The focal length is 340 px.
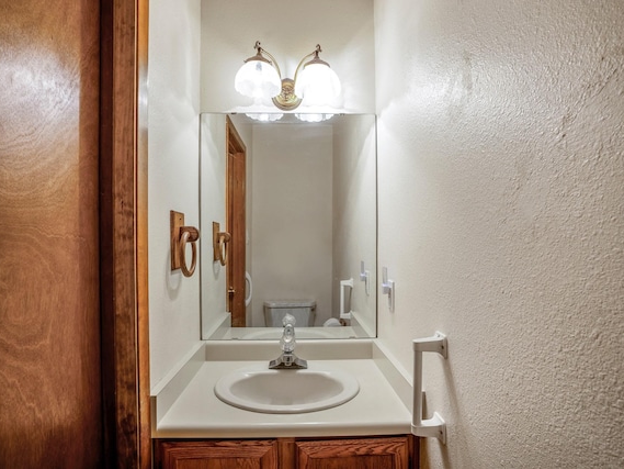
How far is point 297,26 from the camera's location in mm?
1631

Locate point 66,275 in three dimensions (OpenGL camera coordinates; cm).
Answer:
(-56, -9, -76)

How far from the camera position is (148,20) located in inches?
38.4

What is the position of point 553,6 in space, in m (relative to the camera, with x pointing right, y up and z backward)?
(0.34, 0.32, -0.50)

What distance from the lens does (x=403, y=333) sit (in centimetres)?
120

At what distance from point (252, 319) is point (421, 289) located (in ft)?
2.99

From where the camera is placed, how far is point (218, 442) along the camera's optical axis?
1013 mm

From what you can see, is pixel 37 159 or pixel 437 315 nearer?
pixel 37 159

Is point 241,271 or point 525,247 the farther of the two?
point 241,271

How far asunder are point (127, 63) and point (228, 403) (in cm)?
105

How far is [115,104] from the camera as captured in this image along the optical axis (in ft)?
2.87

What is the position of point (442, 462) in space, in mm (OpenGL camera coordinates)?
(332, -582, -887)

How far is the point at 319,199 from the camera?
1.65 meters

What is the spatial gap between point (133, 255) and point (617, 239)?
37.3 inches

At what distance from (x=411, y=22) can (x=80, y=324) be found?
1.26 m

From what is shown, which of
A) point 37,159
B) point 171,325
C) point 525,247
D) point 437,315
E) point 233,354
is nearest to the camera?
point 525,247

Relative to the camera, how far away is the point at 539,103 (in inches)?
20.7

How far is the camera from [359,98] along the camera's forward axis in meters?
1.64

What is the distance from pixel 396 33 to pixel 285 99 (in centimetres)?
56

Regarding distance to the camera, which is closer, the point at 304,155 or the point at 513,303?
the point at 513,303

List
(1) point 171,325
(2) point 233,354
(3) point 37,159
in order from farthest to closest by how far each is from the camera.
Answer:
(2) point 233,354 → (1) point 171,325 → (3) point 37,159

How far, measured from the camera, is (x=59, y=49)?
2.45ft

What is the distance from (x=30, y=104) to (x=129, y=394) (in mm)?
713
